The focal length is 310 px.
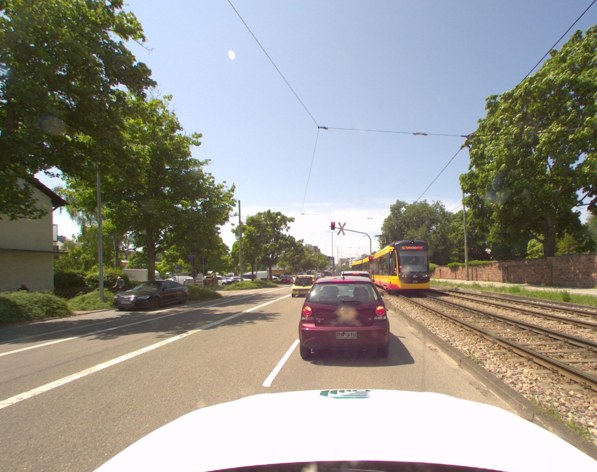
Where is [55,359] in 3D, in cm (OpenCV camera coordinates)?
(-448, 231, 631)

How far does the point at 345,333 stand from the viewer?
5002mm

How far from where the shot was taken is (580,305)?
32.6ft

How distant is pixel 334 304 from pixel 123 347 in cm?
476

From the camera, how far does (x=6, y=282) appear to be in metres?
20.2

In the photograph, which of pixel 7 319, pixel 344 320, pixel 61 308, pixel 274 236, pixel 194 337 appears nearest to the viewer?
pixel 344 320

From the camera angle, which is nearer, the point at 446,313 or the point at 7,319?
the point at 446,313

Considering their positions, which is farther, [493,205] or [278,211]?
[278,211]

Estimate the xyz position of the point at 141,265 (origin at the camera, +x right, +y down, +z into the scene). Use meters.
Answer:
(-27.48, 5.47, 59.93)

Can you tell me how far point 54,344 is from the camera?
8.19m

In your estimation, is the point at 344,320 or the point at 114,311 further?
the point at 114,311

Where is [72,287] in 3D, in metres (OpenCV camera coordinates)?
(-15.48, 3.67, 23.87)

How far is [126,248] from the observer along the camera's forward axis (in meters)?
28.6

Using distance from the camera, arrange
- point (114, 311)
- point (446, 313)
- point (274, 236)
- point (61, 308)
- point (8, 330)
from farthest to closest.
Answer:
point (274, 236) > point (114, 311) > point (61, 308) > point (8, 330) > point (446, 313)

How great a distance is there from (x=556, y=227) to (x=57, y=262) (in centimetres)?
3848

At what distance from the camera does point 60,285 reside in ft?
75.8

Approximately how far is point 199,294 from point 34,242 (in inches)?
389

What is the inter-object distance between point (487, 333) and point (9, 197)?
16.2 meters

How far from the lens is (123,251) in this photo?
29232 mm

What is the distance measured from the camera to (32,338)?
9517 mm

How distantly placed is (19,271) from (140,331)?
16548 mm

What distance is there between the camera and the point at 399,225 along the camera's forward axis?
2719 inches

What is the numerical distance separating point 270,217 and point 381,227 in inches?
1367
